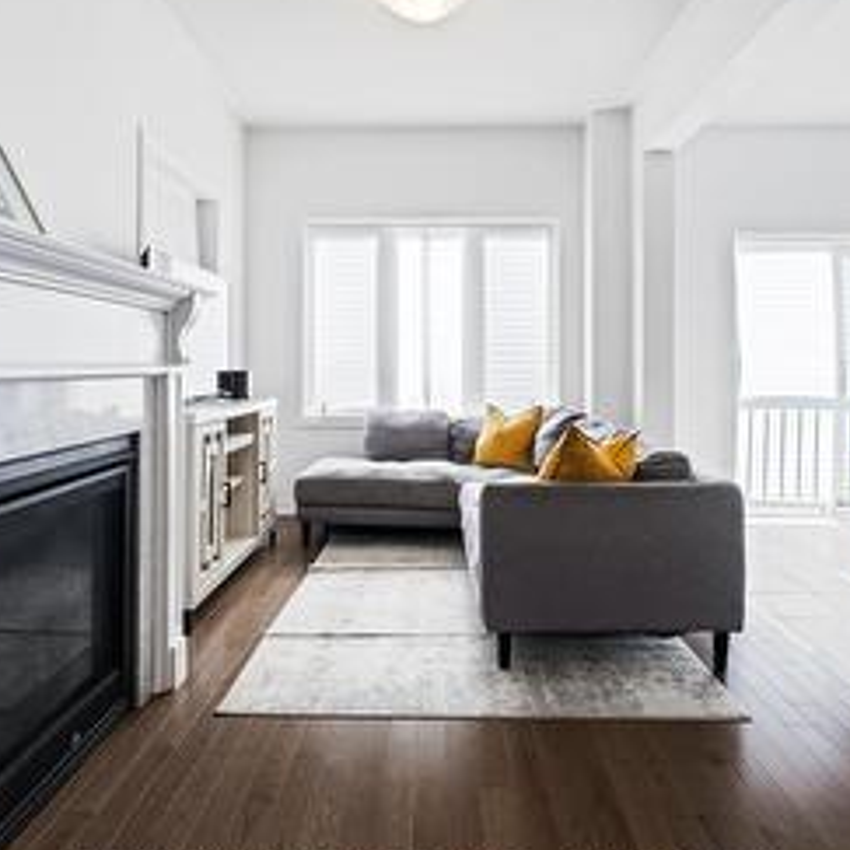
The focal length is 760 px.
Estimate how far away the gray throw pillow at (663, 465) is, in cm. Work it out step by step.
Edge pixels: (633, 476), (693, 474)
Physical span: about 22.6 cm
Span in the image = sqrt((693 - 633)^2 + (476 - 474)^2) = 60 px
Distance = focal length * physical span / span in the image = 760 * 22.6 / 60 = 286.3 cm
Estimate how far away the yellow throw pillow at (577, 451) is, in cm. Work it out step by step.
Edge pixels: (536, 472), (629, 472)
Physical span: about 34.2 cm
Span in the image = 629 - 536 = 93 px
Distance = focal length * physical span / span in the image = 760 * 34.2 / 93 = 279.5 cm
